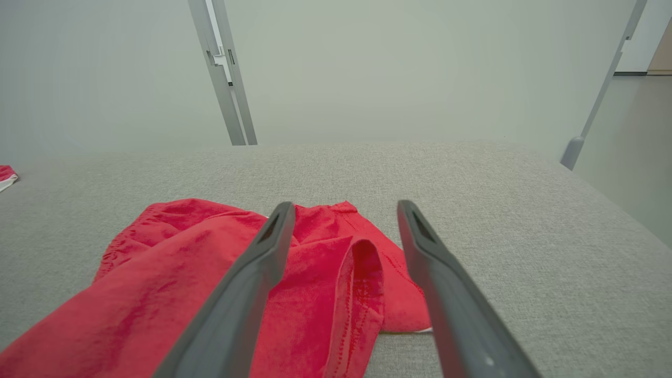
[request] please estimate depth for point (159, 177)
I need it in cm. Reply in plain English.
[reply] The estimated depth of point (159, 177) from the camera is 37.5 centimeters.
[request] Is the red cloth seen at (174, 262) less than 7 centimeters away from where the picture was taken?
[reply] no
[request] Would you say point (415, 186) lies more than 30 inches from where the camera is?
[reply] no
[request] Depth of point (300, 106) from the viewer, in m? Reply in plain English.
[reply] Looking through the camera, point (300, 106) is about 0.723 meters away.
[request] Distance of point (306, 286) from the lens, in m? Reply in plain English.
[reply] Point (306, 286) is at a depth of 0.168 meters.
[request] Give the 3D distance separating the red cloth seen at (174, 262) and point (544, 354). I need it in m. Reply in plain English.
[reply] The real-world distance between the red cloth seen at (174, 262) and point (544, 354) is approximately 0.248 meters.
